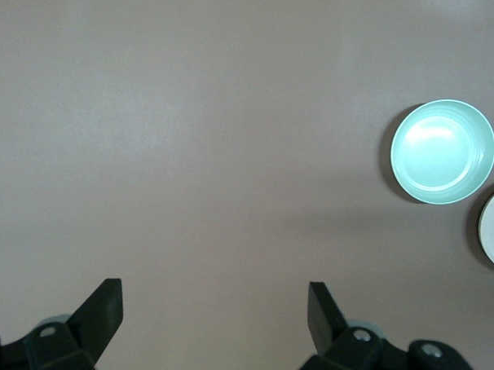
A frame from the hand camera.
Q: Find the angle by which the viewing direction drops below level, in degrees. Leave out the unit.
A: 83
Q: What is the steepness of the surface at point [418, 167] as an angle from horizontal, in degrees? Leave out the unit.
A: 2
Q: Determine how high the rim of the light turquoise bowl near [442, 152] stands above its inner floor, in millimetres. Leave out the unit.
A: 17
